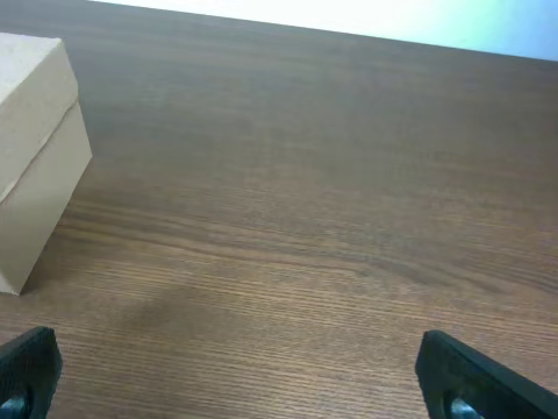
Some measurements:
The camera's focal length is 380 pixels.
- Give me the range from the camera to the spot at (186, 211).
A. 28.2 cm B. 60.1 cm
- A. 28.2 cm
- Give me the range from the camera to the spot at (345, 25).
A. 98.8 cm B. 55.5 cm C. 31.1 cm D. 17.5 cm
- B. 55.5 cm
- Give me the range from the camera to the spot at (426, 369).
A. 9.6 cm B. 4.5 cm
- A. 9.6 cm
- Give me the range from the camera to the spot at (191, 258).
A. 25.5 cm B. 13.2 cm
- A. 25.5 cm
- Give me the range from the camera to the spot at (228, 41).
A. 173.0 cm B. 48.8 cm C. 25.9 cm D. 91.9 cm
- B. 48.8 cm
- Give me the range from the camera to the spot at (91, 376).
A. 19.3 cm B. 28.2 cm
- A. 19.3 cm
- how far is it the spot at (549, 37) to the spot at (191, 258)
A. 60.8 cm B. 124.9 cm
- A. 60.8 cm
